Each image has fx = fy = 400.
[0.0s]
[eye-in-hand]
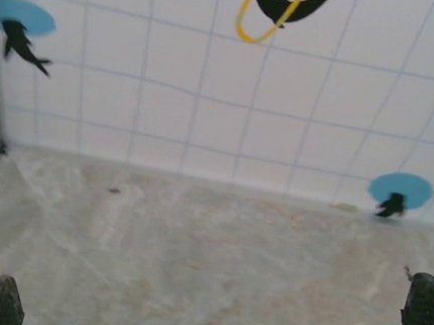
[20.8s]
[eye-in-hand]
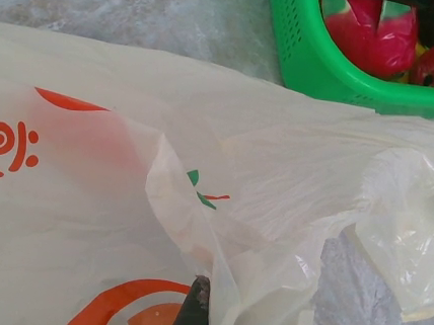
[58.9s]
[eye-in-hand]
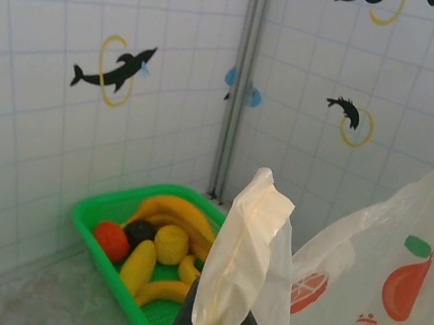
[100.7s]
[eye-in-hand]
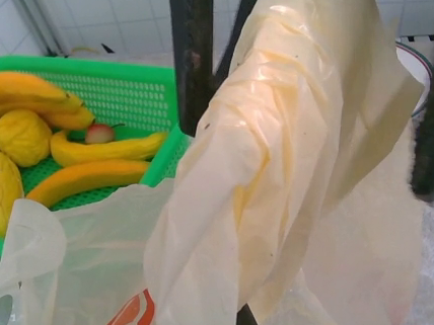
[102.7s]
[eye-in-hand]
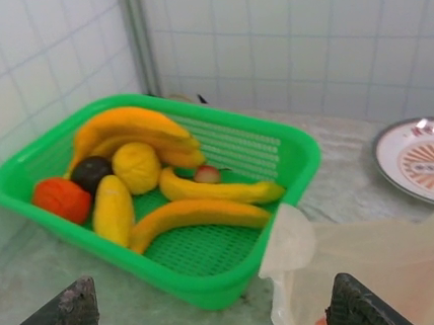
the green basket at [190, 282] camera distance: 34.4 cm
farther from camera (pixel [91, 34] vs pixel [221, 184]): Pixel [91, 34]
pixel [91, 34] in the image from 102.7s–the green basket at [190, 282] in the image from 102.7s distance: 51.3 cm
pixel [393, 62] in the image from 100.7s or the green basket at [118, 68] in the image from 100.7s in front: Pixel [393, 62] in the image from 100.7s
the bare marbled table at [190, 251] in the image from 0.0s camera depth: 42.6 cm
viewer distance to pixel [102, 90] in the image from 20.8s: 27.5 cm
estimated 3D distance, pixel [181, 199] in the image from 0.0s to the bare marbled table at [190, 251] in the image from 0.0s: 8.5 cm
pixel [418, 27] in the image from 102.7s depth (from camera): 63.7 cm
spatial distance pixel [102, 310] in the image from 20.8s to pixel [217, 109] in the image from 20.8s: 14.8 cm
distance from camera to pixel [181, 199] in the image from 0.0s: 49.4 cm
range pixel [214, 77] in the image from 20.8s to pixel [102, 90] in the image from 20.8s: 8.1 cm
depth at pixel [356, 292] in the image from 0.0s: 42.5 cm
